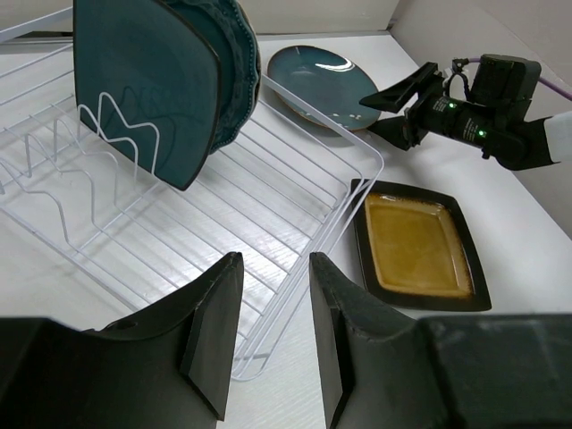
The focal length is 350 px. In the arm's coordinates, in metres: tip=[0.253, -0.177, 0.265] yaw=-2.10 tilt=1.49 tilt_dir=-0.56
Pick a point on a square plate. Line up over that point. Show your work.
Square plate: at (147, 89)
Spot straight below the gripper: (211, 371)
Error right in the image ≈ -0.107 m
Error up in the image ≈ 0.238 m
Image right, in the arm's axes = (cos(yaw), sin(yaw)) = (cos(-2.10), sin(-2.10)) = (-0.505, -0.863)
Image up, in the arm's axes = (-sin(yaw), cos(yaw)) = (0.863, -0.505)
Move = error right × image right + error up × image up = -0.107 × (-0.505, -0.863) + 0.238 × (0.863, -0.505) = (0.259, -0.028) m
New position = tip + move = (0.253, -0.177) + (0.259, -0.028) = (0.512, -0.205) m
Length of the move = √(0.259² + (-0.028)²) = 0.261 m
Lined up already (within 0.02 m)? 0.261 ≥ 0.02, so no
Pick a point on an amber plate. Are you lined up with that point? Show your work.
Amber plate: at (416, 246)
Spot straight below the gripper: (211, 371)
Error right in the image ≈ 0.270 m
Error up in the image ≈ 0.180 m
Image right, in the arm's axes = (cos(yaw), sin(yaw)) = (cos(-2.10), sin(-2.10)) = (-0.505, -0.863)
Image up, in the arm's axes = (-sin(yaw), cos(yaw)) = (0.863, -0.505)
Move = error right × image right + error up × image up = 0.270 × (-0.505, -0.863) + 0.180 × (0.863, -0.505) = (0.019, -0.324) m
New position = tip + move = (0.253, -0.177) + (0.019, -0.324) = (0.272, -0.501) m
Length of the move = √(0.019² + (-0.324)²) = 0.325 m
Lined up (within 0.02 m)? 0.325 ≥ 0.02, so no
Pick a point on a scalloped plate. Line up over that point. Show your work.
Scalloped plate: at (239, 54)
Spot straight below the gripper: (211, 371)
Error right in the image ≈ -0.021 m (as if seen from straight overhead; perspective puts the point's pixel right of the landing spot)
Error up in the image ≈ 0.285 m
Image right, in the arm's axes = (cos(yaw), sin(yaw)) = (cos(-2.10), sin(-2.10)) = (-0.505, -0.863)
Image up, in the arm's axes = (-sin(yaw), cos(yaw)) = (0.863, -0.505)
Move = error right × image right + error up × image up = -0.021 × (-0.505, -0.863) + 0.285 × (0.863, -0.505) = (0.257, -0.126) m
New position = tip + move = (0.253, -0.177) + (0.257, -0.126) = (0.510, -0.303) m
Length of the move = √(0.257² + (-0.126)²) = 0.286 m
Lined up already (within 0.02 m)? 0.286 ≥ 0.02, so no
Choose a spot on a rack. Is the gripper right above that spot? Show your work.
Rack: at (269, 197)
Spot straight below the gripper: (211, 371)
Error right in the image ≈ 0.052 m
Error up in the image ≈ 0.226 m
Image right, in the arm's axes = (cos(yaw), sin(yaw)) = (cos(-2.10), sin(-2.10)) = (-0.505, -0.863)
Image up, in the arm's axes = (-sin(yaw), cos(yaw)) = (0.863, -0.505)
Move = error right × image right + error up × image up = 0.052 × (-0.505, -0.863) + 0.226 × (0.863, -0.505) = (0.169, -0.159) m
New position = tip + move = (0.253, -0.177) + (0.169, -0.159) = (0.422, -0.336) m
Length of the move = √(0.169² + (-0.159)²) = 0.232 m
Lined up (within 0.02 m)? 0.232 ≥ 0.02, so no
